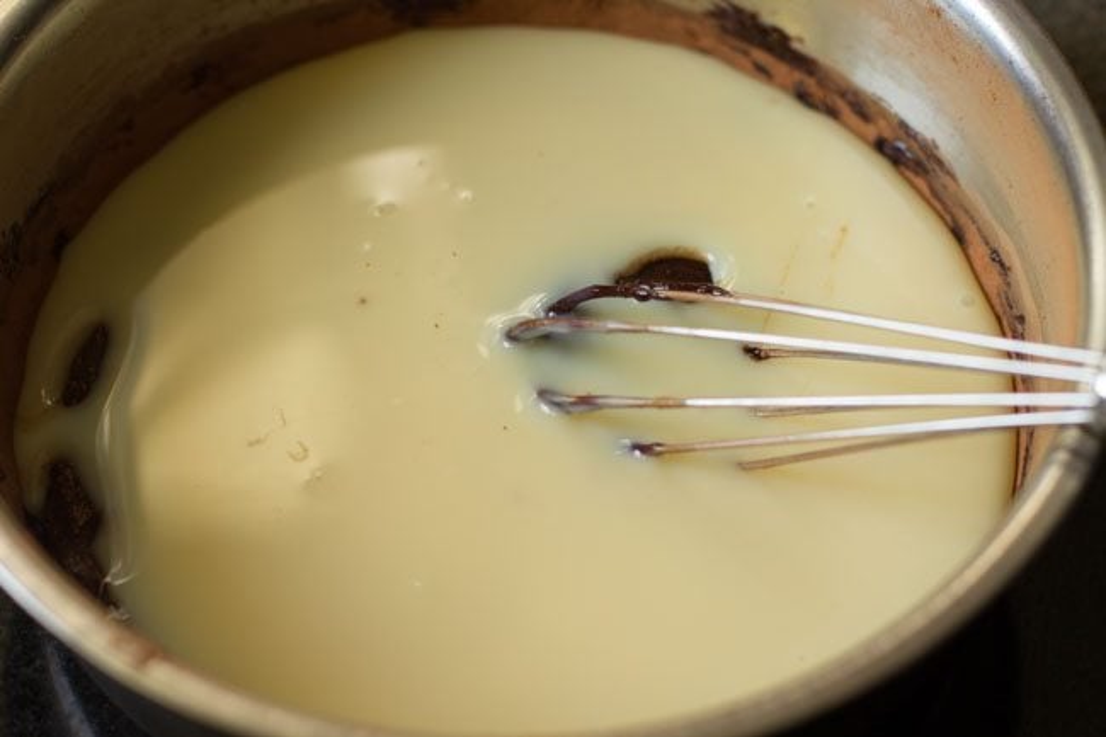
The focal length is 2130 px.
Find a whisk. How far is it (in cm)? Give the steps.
Position in the image: (827, 349)
Endpoints: (506, 334), (1103, 395)
Size in pixels = √((1103 - 506)² + (395 - 334)²) = 600 px
Actual size ≈ 9.8 cm
Depth = focal length × actual size / size in pixels = 2130 × 9.8 / 600 = 34.8 cm
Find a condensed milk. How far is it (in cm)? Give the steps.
Position in the image: (433, 438)
Endpoints: (31, 370), (1011, 438)
Size in pixels = √((1011 - 31)² + (438 - 370)²) = 982 px
Actual size ≈ 18.1 cm
Depth = focal length × actual size / size in pixels = 2130 × 18.1 / 982 = 39.3 cm
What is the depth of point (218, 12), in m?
0.422
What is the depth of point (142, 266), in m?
0.416
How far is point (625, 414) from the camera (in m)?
0.386
